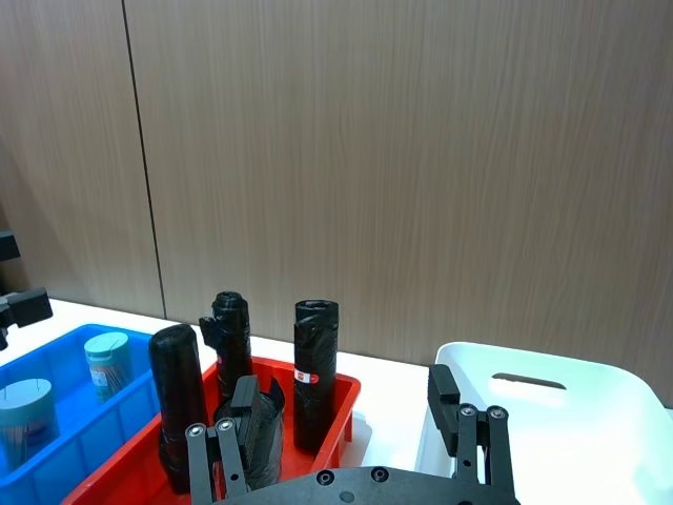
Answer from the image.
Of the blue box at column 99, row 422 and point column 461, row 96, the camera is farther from point column 461, row 96.
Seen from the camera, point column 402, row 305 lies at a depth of 0.596 m.
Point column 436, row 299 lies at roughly 0.577 m from the camera.
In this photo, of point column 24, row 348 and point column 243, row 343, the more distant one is point column 24, row 348.
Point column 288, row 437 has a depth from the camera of 0.465 m.
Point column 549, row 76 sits 0.457 m from the camera.
